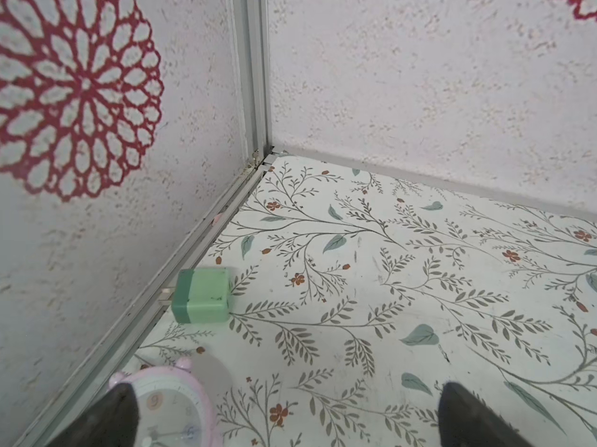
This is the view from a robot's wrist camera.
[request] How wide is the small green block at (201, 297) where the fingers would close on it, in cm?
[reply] It's about 5.0 cm across.
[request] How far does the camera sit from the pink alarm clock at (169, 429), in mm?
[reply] Maybe 201 mm.
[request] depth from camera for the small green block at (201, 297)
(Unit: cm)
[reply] 26.8 cm from the camera.
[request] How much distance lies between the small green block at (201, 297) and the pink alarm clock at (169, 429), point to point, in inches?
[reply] Approximately 3.6 in.
